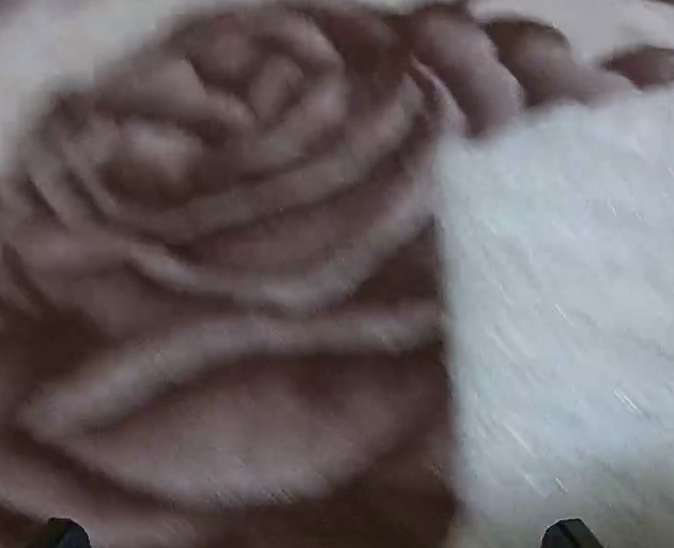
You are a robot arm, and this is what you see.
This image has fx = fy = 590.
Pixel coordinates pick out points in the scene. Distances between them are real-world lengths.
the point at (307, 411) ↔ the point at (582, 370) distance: 9 cm
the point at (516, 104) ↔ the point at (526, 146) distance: 8 cm
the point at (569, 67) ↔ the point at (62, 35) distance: 43 cm
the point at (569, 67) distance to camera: 26 cm
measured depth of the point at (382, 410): 19 cm
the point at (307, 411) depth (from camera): 20 cm
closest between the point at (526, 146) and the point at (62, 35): the point at (526, 146)
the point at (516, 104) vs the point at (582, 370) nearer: the point at (582, 370)
